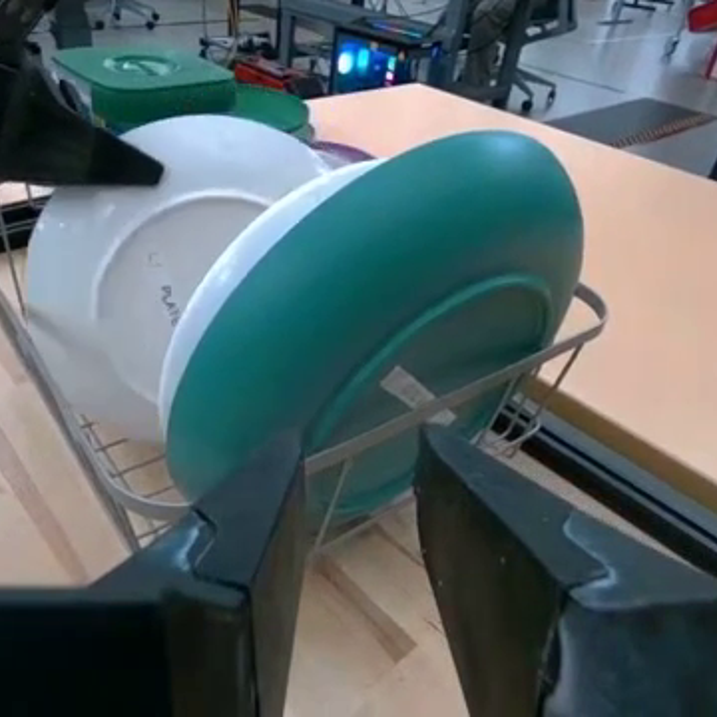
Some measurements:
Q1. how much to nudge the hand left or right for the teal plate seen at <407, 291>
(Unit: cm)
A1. I'd say 3.1 centimeters to the right.

